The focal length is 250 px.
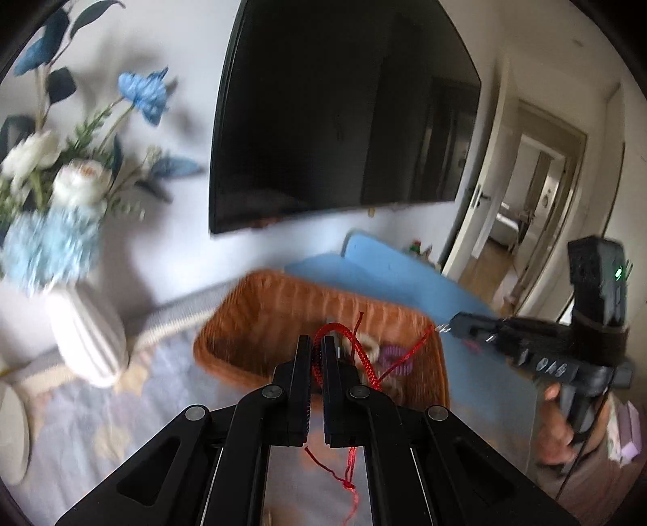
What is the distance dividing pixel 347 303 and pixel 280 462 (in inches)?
9.31

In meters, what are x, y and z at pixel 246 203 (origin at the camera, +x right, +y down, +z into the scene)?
(-0.077, -0.078, 0.255)

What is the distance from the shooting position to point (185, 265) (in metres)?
0.344

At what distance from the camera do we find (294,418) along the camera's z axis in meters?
0.068

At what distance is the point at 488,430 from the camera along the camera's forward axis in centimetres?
25.5

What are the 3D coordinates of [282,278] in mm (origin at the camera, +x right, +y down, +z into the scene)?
(-53, 4, 370)

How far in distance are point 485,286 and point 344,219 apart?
2855 millimetres

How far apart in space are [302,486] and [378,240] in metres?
0.476

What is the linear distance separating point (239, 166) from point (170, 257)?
184mm

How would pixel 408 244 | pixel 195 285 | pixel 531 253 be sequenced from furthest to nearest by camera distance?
1. pixel 531 253
2. pixel 408 244
3. pixel 195 285

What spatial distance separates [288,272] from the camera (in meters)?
0.498

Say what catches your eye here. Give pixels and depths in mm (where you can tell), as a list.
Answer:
- black TV [344, 109]: 268 mm
- patterned cloth [101, 424]
- red cord bracelet [366, 359]
- orange wicker basket [259, 307]: 370 mm
- doorway [525, 211]: 3440 mm

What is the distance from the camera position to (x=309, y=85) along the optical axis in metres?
0.218

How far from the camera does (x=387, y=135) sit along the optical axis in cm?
35.7

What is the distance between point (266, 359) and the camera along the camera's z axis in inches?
11.91

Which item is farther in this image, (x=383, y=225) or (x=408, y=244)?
(x=408, y=244)

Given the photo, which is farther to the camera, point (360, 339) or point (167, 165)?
point (360, 339)

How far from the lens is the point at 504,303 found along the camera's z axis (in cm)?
235.1
